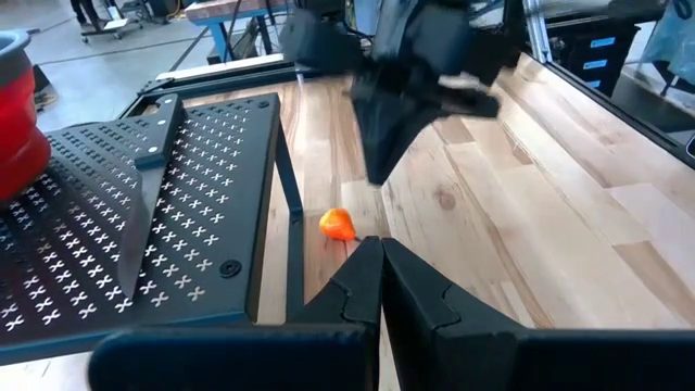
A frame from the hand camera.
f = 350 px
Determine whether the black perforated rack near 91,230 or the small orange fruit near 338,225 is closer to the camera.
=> black perforated rack
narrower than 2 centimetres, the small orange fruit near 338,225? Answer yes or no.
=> No
